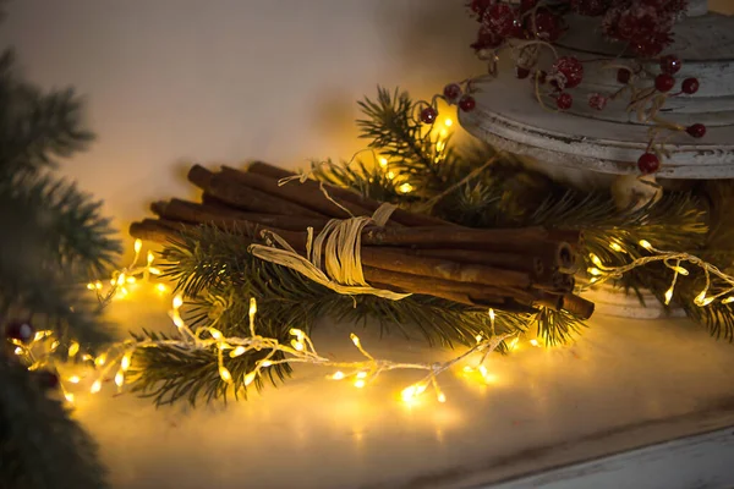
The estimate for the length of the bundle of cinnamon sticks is 0.231 metres.
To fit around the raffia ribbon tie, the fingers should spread 0.036 metres.
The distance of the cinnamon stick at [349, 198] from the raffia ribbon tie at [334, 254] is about 0.075 metres.
